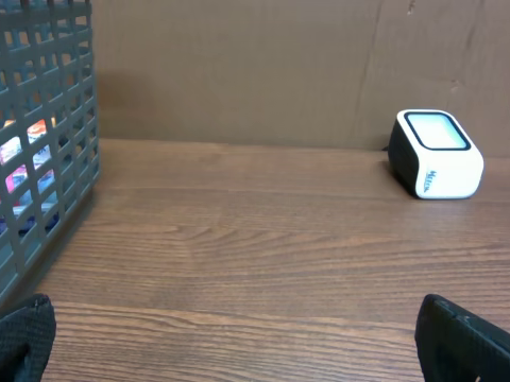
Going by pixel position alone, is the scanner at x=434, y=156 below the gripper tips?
no

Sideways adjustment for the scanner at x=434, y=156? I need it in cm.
right by 26.4

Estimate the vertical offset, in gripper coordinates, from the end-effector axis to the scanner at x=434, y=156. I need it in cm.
down by 8.2

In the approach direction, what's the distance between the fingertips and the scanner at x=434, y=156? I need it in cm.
35.0

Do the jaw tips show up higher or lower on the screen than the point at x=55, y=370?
higher

